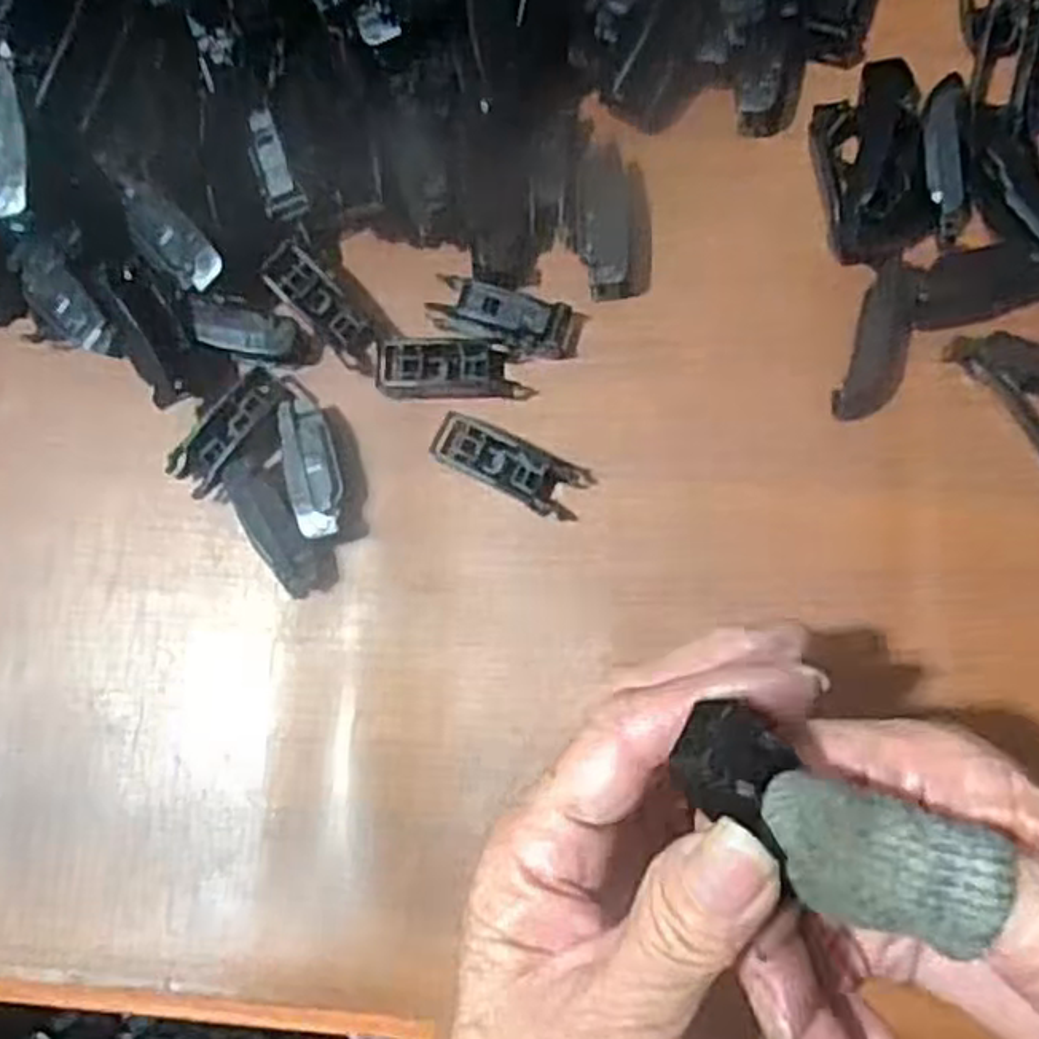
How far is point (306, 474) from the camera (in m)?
0.330
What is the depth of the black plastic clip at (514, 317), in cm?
34.0
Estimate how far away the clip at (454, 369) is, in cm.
34.1
